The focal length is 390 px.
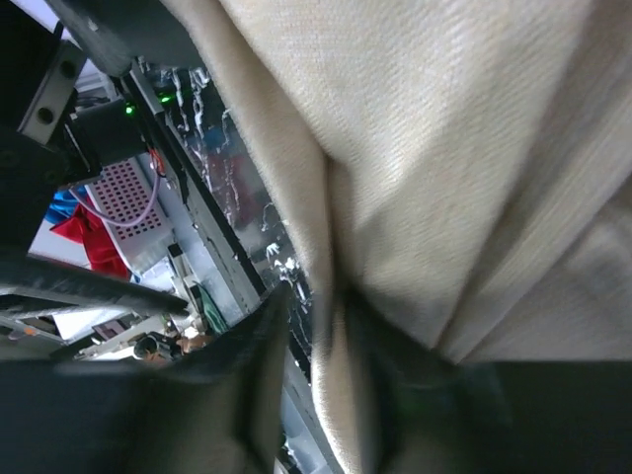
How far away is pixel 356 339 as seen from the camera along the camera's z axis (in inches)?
3.96

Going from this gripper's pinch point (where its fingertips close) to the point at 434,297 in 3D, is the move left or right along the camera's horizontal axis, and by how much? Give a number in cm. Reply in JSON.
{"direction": "right", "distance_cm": 2.9}

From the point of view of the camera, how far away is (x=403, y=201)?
0.088 meters

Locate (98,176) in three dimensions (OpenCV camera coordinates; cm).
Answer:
(-23.9, -7.0, 41.4)

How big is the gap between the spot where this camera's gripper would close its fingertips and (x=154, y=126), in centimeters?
34.7

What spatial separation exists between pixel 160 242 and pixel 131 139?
1.355 feet

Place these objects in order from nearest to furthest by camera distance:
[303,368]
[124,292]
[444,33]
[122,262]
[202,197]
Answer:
[444,33] < [124,292] < [303,368] < [202,197] < [122,262]

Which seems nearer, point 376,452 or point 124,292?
point 376,452

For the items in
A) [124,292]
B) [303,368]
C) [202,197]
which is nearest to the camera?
[124,292]

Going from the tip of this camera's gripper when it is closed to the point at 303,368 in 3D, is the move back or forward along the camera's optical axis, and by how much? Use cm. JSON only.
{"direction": "forward", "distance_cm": 19.4}

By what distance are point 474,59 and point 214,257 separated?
1.388 feet

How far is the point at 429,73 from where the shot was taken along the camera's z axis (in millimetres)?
68

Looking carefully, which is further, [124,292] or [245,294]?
[245,294]

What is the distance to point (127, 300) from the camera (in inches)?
3.95

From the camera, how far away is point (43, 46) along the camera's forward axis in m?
0.144

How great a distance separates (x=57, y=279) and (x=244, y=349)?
5.1 cm

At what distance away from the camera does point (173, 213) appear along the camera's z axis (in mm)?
684

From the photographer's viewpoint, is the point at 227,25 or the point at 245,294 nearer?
the point at 227,25

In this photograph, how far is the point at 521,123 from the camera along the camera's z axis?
60 mm

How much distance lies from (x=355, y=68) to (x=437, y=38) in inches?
0.83

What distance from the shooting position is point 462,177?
0.238 feet

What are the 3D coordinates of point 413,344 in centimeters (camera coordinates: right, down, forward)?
(2.1, 2.3, 8.7)

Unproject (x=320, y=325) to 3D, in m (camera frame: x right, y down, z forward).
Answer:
(0.000, 0.028, 0.130)

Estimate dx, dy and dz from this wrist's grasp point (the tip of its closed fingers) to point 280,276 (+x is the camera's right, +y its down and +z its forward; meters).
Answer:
(-0.025, 0.005, 0.118)

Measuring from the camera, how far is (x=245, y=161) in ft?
0.731

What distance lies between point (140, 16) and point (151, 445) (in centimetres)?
12.5

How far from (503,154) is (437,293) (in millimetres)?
37
